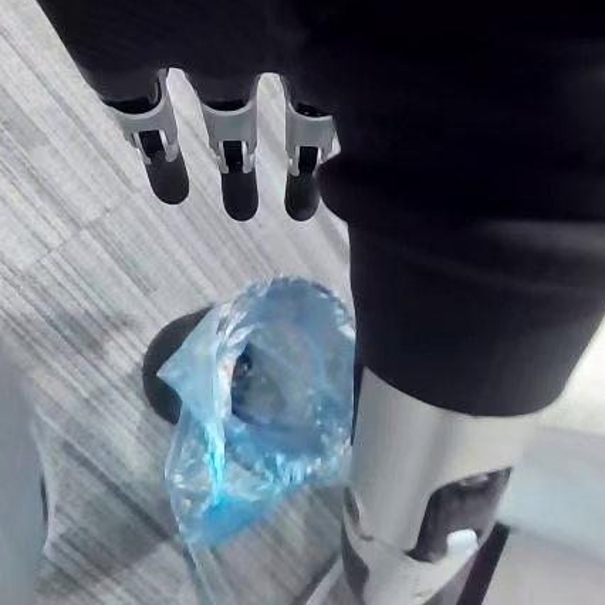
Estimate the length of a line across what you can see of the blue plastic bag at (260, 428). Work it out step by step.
Physical size ~ 21.6 cm
Edge pixels: (252, 286), (265, 511)
Size in the image = sqrt((265 - 252)**2 + (511 - 286)**2) = 225 px
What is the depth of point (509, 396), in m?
0.070
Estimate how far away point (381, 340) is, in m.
0.072
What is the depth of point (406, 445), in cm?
7.6
